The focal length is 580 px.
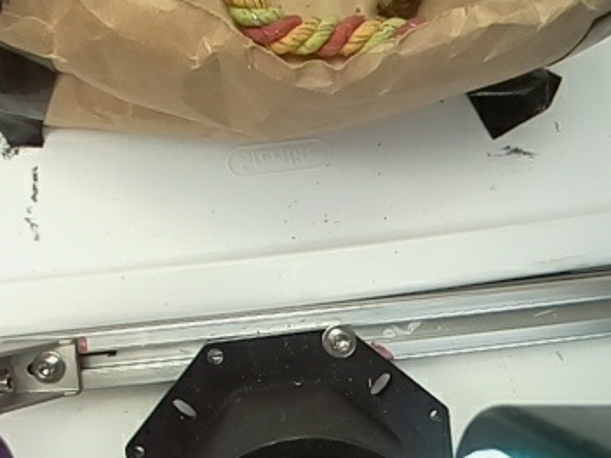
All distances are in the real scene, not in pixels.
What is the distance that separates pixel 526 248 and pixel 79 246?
0.221 meters

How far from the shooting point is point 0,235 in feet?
0.879

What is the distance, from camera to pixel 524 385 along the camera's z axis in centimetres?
30.4

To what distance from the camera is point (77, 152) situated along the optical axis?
27.4 centimetres

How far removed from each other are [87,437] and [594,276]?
0.897 ft

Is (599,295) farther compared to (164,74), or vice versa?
(599,295)

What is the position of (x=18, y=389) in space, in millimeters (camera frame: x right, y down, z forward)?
(-141, 79, 265)

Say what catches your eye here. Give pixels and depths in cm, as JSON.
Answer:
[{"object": "white board", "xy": [300, 208], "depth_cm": 28.6}]

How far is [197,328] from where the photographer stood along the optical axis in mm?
283

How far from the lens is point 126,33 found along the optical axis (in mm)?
155

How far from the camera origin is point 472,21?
0.173 meters

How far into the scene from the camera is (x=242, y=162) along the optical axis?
0.284 meters

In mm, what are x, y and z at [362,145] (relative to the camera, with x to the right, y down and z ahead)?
(28, -41, 290)

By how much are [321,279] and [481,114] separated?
0.112 meters

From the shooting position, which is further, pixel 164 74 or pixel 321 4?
pixel 321 4

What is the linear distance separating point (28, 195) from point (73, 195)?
0.075ft

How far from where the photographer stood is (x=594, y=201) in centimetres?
30.2
